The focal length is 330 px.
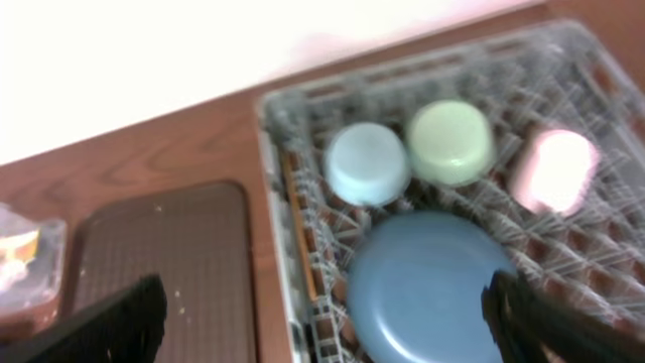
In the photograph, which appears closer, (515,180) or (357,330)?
(357,330)

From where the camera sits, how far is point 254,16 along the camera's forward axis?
509 millimetres

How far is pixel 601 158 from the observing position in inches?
18.22

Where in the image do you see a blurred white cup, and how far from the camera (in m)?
(554,170), 0.368 m

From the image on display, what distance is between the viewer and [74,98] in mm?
555

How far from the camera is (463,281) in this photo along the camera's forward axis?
34.1cm

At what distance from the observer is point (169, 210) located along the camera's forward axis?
1.788ft

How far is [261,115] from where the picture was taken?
480 millimetres

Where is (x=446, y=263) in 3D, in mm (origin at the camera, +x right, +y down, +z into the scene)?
(137, 90, 351)

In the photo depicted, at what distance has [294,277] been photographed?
15.93 inches

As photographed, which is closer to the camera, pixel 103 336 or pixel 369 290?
pixel 103 336

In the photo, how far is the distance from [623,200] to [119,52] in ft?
2.466

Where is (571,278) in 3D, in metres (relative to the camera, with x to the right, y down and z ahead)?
(0.321, 0.125, 0.411)

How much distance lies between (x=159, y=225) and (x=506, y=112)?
0.594 metres

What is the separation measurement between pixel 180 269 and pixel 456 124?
0.449m

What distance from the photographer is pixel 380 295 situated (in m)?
0.353

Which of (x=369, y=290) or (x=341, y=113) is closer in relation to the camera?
(x=369, y=290)

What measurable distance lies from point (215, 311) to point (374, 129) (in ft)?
1.116
